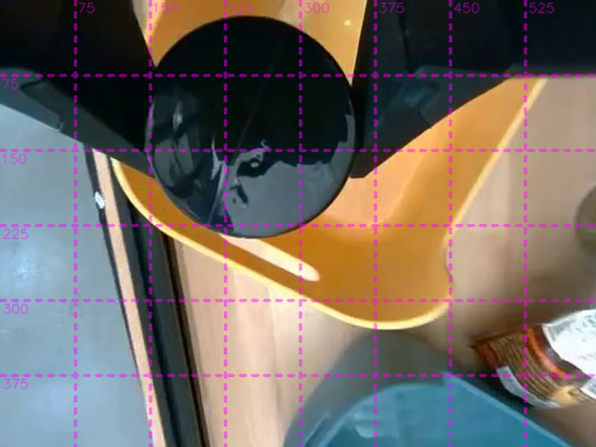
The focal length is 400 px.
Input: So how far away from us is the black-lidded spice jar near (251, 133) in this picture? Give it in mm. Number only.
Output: 79
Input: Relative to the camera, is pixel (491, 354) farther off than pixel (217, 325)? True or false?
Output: False
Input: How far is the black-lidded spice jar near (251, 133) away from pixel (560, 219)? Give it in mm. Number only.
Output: 214
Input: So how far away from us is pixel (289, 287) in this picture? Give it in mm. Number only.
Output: 163
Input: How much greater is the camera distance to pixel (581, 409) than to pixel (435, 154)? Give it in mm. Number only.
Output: 43
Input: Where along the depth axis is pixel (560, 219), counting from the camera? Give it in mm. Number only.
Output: 223
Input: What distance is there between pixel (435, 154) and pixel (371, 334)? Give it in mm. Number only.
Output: 113
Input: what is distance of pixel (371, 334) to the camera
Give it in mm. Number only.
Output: 245
